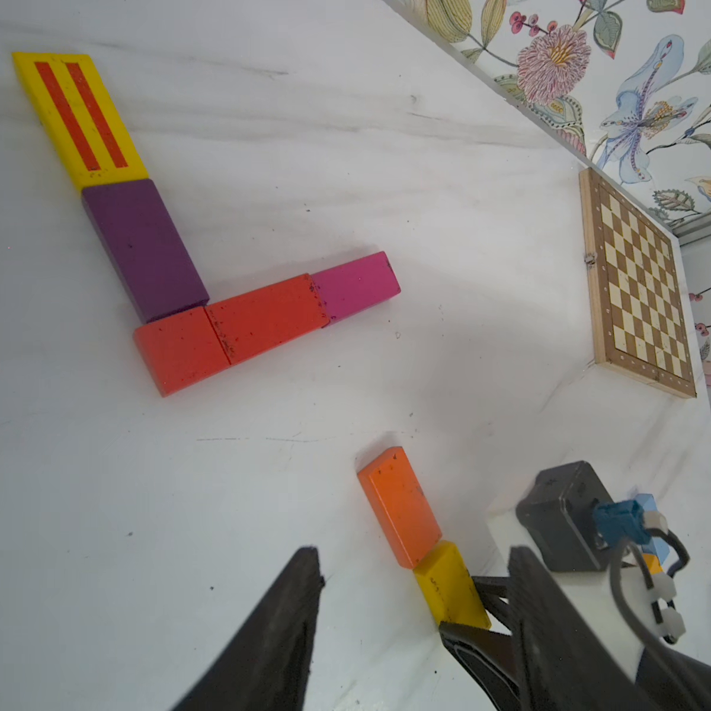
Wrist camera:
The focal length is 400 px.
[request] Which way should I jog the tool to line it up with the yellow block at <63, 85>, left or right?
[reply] left
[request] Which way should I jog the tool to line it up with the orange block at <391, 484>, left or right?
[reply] left
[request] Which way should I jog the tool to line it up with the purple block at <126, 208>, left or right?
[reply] left
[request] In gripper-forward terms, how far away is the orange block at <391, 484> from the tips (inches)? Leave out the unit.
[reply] 4
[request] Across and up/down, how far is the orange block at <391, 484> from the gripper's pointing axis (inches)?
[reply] left: 1, down: 3
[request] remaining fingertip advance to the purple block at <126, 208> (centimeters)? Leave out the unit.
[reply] 12
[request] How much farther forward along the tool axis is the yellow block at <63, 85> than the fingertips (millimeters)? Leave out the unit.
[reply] 142
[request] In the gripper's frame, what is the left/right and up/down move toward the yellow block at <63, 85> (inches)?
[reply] left: 6, up: 4
